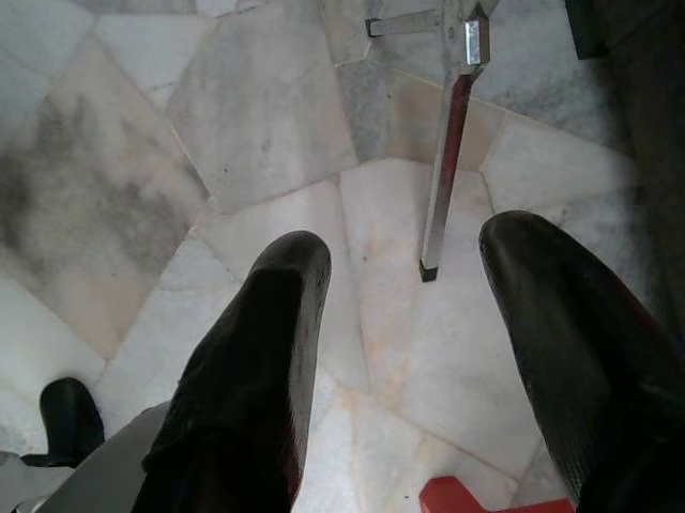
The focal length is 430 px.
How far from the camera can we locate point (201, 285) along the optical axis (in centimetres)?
65.8

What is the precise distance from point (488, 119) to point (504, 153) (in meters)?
0.062

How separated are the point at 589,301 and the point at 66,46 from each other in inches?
33.48

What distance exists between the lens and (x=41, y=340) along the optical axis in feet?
2.095

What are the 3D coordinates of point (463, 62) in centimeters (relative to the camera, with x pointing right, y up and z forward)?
(8.8, 14.0, 32.0)

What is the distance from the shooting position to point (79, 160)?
667mm

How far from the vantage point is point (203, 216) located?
668mm

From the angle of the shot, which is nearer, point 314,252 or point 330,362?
point 314,252

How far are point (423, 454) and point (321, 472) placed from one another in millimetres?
156

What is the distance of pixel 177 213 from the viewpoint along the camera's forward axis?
2.185 feet

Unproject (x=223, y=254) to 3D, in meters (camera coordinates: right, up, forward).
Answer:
(-0.187, -0.007, 0.664)

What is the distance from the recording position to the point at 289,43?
69.9 cm

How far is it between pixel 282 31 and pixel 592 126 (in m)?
0.536

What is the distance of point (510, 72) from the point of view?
71.7 cm

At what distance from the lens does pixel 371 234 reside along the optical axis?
0.679 meters

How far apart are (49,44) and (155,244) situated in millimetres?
366

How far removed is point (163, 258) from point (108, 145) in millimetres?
198

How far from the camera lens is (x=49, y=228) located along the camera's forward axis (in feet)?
2.149

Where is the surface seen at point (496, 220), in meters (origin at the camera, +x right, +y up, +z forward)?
(0.035, 0.007, 0.100)

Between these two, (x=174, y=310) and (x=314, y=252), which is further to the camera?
(x=174, y=310)
